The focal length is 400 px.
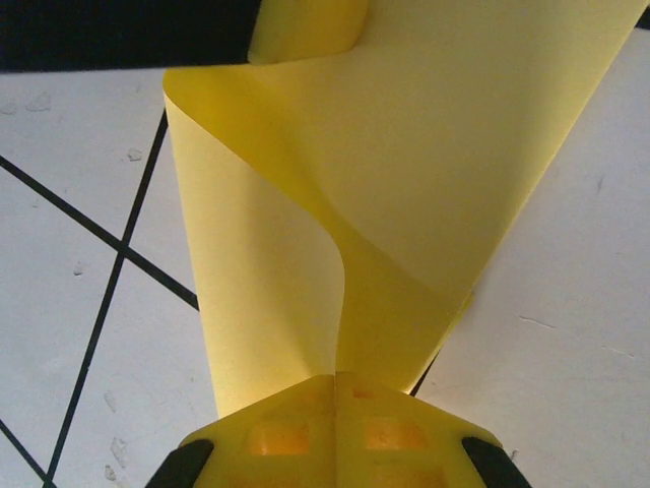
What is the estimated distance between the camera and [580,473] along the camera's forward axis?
3.09 inches

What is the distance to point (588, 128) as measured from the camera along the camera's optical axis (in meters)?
0.077

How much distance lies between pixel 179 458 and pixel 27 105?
159 mm

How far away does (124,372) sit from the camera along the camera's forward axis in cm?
13.4

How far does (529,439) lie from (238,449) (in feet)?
0.197

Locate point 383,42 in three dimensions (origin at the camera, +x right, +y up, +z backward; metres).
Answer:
(0.013, 0.046, -0.089)

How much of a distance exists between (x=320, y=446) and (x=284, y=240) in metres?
0.051

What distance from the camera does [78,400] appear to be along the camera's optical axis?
145mm

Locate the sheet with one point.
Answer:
[458, 153]

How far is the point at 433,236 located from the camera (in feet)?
0.285

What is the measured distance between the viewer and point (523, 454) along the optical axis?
0.083 metres

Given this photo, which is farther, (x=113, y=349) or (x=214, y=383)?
(x=113, y=349)

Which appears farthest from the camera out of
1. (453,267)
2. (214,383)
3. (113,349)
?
(113,349)

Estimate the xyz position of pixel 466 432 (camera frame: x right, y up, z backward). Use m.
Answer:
(0.023, -0.030, -0.064)

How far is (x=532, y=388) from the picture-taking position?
0.082 meters

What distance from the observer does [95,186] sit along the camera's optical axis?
0.138 meters

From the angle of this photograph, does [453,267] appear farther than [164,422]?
No

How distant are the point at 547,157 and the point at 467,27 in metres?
0.031
